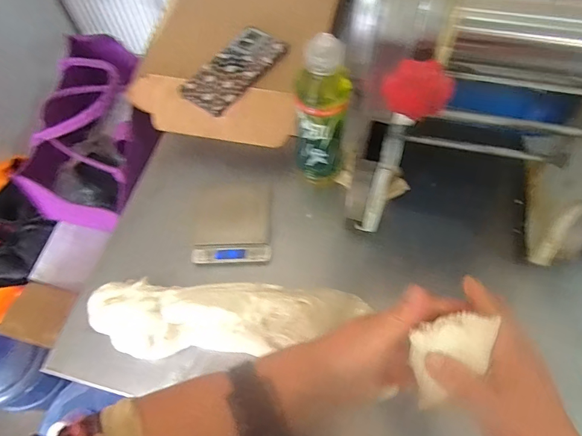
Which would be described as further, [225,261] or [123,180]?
[123,180]

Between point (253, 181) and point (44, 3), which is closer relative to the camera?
point (253, 181)

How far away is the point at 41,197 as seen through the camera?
0.727m

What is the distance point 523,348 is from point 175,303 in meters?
0.361

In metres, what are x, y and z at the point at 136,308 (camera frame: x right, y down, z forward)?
(-0.185, 0.108, 0.484)

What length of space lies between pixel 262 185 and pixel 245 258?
0.381 ft

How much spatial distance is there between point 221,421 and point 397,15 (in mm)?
317

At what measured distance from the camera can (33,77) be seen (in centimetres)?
104.2

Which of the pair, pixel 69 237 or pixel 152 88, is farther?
pixel 69 237

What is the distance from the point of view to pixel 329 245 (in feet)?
1.963

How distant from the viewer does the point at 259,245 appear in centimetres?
56.0

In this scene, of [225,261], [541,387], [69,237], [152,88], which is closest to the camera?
[541,387]

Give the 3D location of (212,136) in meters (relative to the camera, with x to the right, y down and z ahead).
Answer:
(-0.117, -0.122, 0.608)

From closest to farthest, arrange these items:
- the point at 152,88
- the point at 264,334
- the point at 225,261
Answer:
the point at 264,334 < the point at 225,261 < the point at 152,88

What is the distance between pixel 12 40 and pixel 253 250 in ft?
2.935

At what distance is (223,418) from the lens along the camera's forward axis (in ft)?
0.996

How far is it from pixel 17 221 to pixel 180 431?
752 mm

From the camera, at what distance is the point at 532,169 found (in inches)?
22.17

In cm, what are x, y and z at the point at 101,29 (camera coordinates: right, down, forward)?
(-49.6, -49.3, 106.0)

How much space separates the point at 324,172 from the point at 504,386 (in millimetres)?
380

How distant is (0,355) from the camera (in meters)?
0.918

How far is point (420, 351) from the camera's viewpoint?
0.315m

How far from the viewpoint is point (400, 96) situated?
0.936 feet
